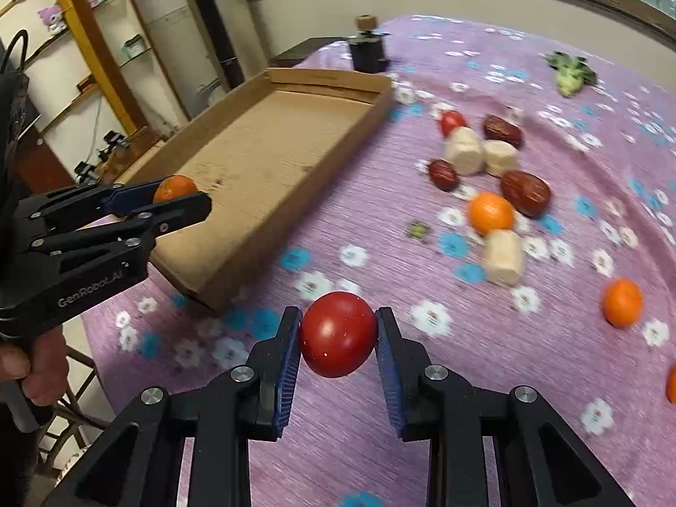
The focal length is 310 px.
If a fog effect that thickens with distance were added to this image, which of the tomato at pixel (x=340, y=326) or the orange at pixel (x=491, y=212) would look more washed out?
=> The orange
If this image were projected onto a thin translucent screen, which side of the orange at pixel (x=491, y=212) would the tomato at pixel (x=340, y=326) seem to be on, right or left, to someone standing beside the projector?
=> Left
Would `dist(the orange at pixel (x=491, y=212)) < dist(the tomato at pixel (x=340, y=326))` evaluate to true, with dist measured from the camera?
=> No
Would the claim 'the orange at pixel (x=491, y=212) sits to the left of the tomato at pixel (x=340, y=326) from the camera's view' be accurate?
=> No
